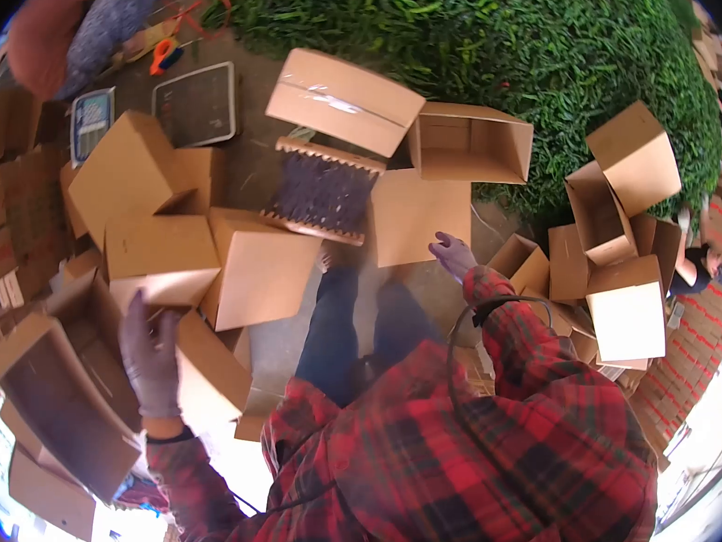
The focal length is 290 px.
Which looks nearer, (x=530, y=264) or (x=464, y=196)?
(x=464, y=196)

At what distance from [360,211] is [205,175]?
1.605 feet

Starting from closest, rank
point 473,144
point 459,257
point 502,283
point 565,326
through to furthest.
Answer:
point 502,283
point 459,257
point 565,326
point 473,144

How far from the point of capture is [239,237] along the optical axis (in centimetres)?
65.9

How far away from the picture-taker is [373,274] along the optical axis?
49.87 inches

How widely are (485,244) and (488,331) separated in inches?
35.42

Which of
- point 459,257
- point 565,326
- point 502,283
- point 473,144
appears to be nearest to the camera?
point 502,283

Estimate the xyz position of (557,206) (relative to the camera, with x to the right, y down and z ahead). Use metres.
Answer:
(0.894, -0.298, 1.046)

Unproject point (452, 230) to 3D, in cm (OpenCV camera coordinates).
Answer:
(30.3, -13.5, 90.2)

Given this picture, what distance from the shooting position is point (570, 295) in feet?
2.970

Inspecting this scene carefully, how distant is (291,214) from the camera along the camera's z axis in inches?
30.76

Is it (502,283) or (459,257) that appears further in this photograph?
(459,257)

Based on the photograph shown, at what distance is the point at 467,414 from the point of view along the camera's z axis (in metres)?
0.238

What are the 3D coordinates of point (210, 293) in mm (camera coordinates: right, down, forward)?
(-423, 61, 723)

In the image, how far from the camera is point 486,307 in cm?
41.8

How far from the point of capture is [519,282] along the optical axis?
1019mm

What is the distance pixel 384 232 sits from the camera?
2.924ft

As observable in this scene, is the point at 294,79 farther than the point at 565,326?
No

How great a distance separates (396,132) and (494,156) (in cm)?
47.2

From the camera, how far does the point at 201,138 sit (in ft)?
2.532

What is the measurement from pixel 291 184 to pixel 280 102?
241mm

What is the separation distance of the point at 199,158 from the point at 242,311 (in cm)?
47.9

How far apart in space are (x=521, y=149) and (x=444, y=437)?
2.670ft
